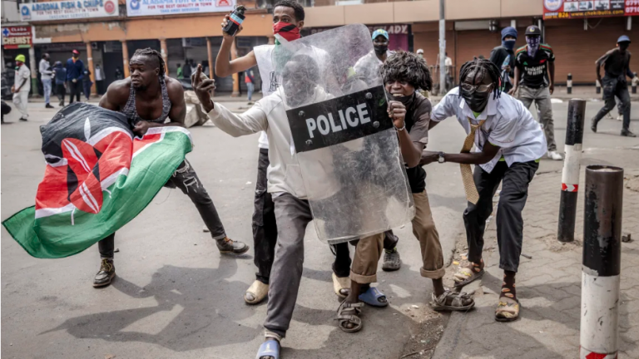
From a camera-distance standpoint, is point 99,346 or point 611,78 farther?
point 611,78

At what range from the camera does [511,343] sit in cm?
332

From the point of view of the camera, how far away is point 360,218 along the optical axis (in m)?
3.30

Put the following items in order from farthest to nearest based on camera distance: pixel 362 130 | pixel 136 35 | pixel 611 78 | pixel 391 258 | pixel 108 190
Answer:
1. pixel 136 35
2. pixel 611 78
3. pixel 391 258
4. pixel 108 190
5. pixel 362 130

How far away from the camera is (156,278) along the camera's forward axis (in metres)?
4.64

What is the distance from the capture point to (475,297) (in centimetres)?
403

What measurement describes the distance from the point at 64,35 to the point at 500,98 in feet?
103

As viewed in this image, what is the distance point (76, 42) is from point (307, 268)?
30607mm

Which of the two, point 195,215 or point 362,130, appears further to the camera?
point 195,215

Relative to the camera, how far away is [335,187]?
3.26 meters

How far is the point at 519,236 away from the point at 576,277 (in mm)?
713

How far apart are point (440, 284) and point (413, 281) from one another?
0.60m

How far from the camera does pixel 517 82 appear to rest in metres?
8.56

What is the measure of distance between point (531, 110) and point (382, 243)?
1257 centimetres

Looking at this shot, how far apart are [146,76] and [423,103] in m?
2.05

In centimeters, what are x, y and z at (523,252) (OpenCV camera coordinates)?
(157, 56, 474)

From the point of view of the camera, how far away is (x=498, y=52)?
8.97 meters

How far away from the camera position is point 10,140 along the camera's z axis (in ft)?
41.3

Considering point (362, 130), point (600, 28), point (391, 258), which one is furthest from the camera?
point (600, 28)

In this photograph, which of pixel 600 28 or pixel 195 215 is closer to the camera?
pixel 195 215

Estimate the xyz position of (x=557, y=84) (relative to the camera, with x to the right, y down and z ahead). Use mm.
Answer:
(10141, -4053, 26172)

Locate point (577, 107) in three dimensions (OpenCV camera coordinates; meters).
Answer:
(1.95, -0.55, 4.67)

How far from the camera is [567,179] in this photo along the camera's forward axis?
15.8 feet
